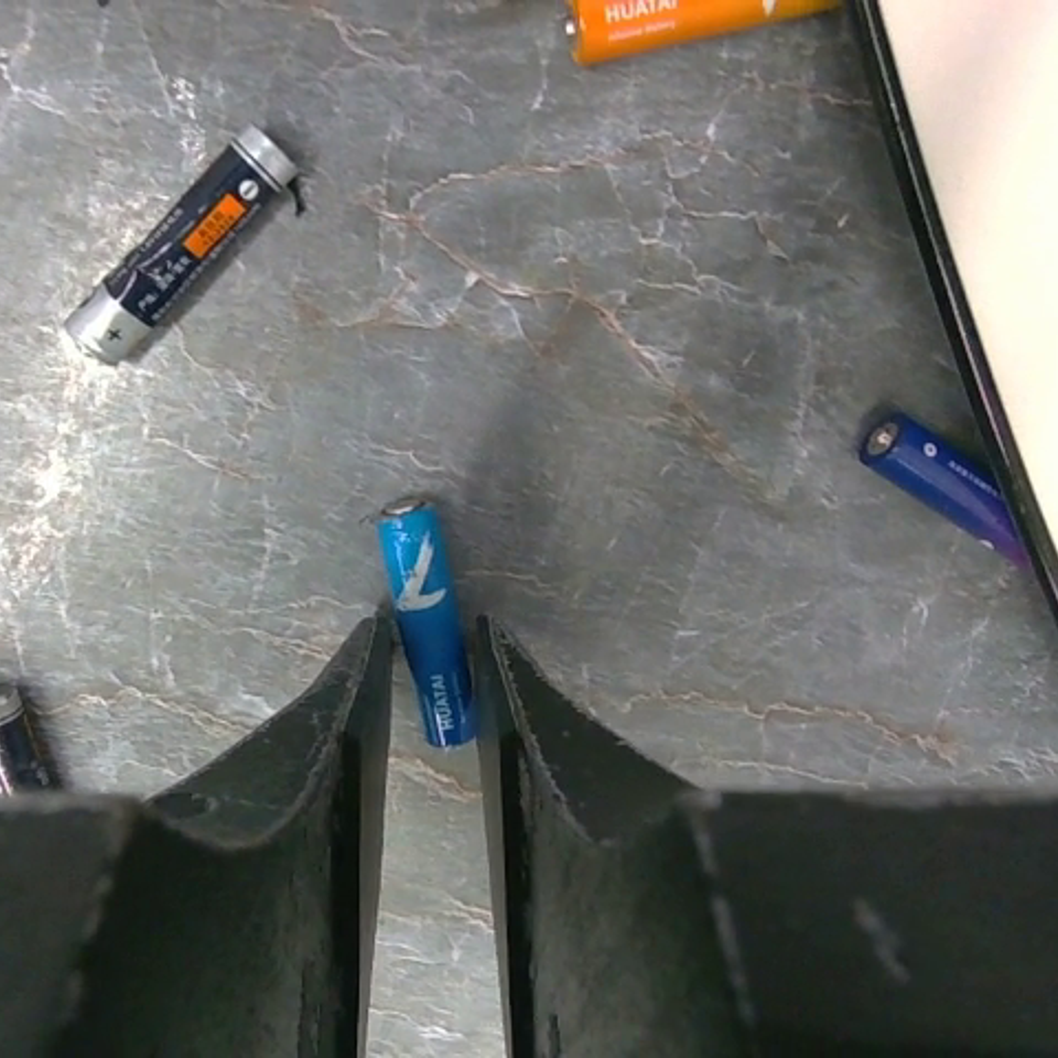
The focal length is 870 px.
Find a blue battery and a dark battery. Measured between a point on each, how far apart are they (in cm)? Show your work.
Blue battery: pixel (408, 527), depth: about 14.0 cm
Dark battery: pixel (252, 175), depth: about 12.5 cm
Difference across the image: about 5.6 cm
Depth difference = 14.0 - 12.5 = 1.5 cm
Total distance = sqrt(difference across the image^2 + depth difference^2) = sqrt(5.6^2 + 1.5^2) = 5.8 cm
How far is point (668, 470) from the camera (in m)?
0.147
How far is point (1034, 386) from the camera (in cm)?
13.0
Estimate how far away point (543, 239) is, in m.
0.137
